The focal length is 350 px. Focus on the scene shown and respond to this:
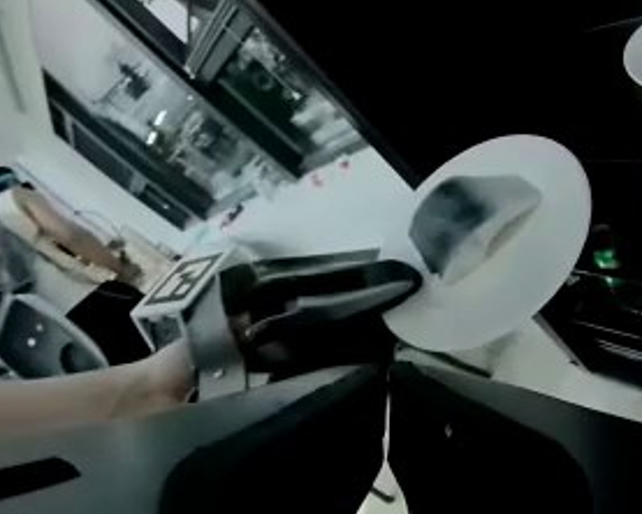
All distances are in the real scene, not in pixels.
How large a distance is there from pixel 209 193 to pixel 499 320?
108.58 inches

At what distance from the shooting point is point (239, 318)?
0.216 meters

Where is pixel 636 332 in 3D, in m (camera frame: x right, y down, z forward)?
(0.584, 0.170, 0.507)

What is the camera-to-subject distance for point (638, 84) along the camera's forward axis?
18.0cm

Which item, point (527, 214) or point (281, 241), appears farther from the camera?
point (281, 241)

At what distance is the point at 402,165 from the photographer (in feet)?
1.012

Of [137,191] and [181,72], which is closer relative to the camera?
[181,72]

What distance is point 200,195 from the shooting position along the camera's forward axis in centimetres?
280.4

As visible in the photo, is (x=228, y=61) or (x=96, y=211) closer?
(x=228, y=61)

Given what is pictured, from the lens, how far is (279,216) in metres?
1.662

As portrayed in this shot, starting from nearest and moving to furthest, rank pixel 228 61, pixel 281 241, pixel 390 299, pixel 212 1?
pixel 390 299 < pixel 212 1 < pixel 228 61 < pixel 281 241

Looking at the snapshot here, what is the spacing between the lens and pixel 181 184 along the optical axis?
273.6 cm

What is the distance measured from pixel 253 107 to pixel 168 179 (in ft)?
4.980

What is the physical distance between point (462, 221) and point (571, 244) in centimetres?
6.3

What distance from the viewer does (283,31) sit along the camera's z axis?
9.26 inches

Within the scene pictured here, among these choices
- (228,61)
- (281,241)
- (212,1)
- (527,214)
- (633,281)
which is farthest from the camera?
(281,241)

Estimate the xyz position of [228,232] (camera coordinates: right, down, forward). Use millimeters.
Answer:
(-581, -144, 2203)

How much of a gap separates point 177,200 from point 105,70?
130.1cm

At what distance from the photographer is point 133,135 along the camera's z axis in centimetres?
232.6

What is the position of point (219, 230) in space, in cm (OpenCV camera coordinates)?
(-69.3, -17.0, 238.4)

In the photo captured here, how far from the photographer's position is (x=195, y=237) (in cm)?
290.4

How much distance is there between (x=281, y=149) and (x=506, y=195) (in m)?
1.538

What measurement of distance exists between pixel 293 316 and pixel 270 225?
1.530 metres
